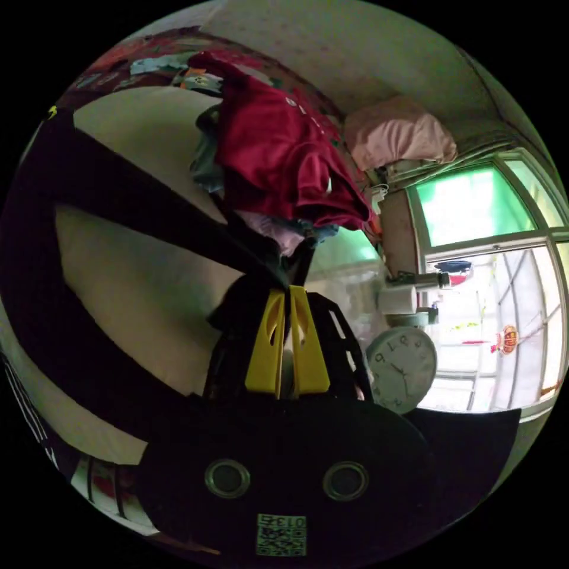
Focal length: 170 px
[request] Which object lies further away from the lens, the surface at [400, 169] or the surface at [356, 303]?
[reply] The surface at [400, 169]
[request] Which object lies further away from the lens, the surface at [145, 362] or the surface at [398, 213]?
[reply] The surface at [398, 213]
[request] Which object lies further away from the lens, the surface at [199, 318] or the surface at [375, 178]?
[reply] The surface at [375, 178]
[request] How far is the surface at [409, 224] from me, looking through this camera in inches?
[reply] Roughly 39.8 inches
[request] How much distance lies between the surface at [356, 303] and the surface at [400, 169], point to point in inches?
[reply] Roughly 58.6 inches
